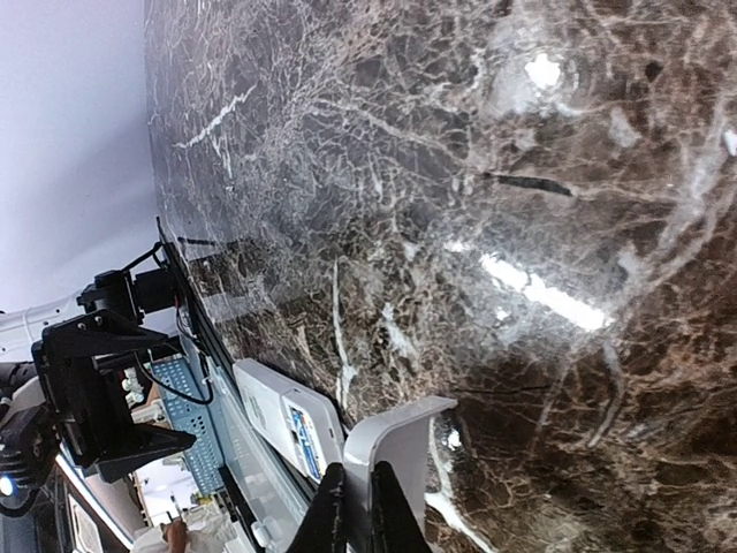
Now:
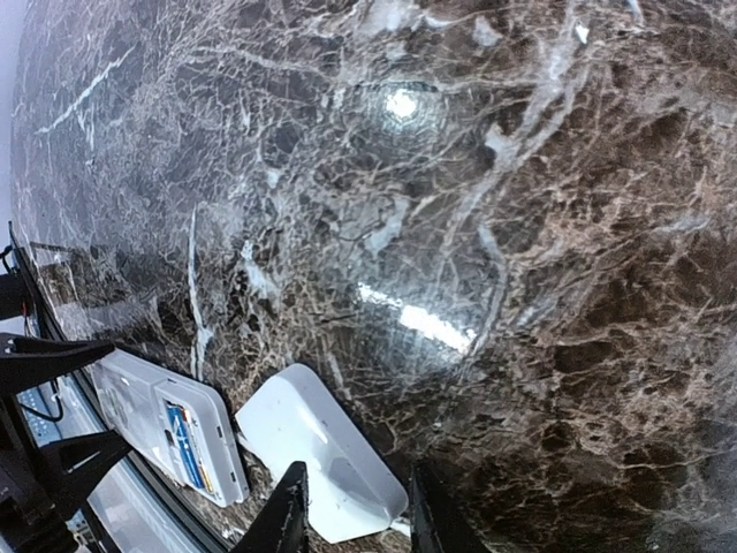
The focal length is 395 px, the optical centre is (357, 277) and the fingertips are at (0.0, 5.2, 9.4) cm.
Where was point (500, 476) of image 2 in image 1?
[593, 548]
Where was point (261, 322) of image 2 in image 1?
[402, 375]
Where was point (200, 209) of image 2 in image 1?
[342, 262]
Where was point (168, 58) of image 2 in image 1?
[291, 104]
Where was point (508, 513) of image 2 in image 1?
out of view
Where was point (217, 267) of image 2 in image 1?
[360, 318]
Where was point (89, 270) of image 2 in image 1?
[238, 284]
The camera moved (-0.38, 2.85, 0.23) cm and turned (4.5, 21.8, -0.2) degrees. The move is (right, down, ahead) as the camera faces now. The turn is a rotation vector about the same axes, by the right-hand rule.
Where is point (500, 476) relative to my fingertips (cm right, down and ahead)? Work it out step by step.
Same point in image 1: (593, 548)
Lens distortion: too large to triangulate
Depth ≈ 8.1 cm
Right of the camera ≈ 3.4 cm
Down from the camera ≈ 4.7 cm
Offset = (right, down, depth) − fingertips = (3.4, 4.7, 8.1) − (0.0, 5.2, 9.4) = (3.4, -0.5, -1.3) cm
If I closed now, would that point be between the fingertips? maybe
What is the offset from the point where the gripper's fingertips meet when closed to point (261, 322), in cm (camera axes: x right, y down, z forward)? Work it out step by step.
Same point in image 1: (402, 375)
Lens distortion: small
With the camera's turn undone = (402, 375) rotated by (-4.5, -21.8, 0.2) degrees = (248, 412)
Disparity in y = 412 − 322 = 90 px
Pixels from centre = 412 − 277 = 135 px
Depth = (focal length × move down − pixels from centre × move ahead) / disparity = (395 × 2.85 − 135 × 0.23) / 90 = (1125.75 − 31.05) / 90 = 1094.7 / 90 = 12.2 cm
Right of the camera = (x − centre x) × depth / focal length = (261 − 357) × 12.2 / 395 = -3.0 cm
Down from the camera = (y − centre y) × depth / focal length = (322 − 277) × 12.2 / 395 = 1.4 cm
Offset = (right, down, depth) − fingertips = (-3.0, 1.4, 12.2) − (0.0, 5.2, 9.4) = (-3.0, -3.8, 2.8) cm
If I closed now, would that point be between the fingertips? no
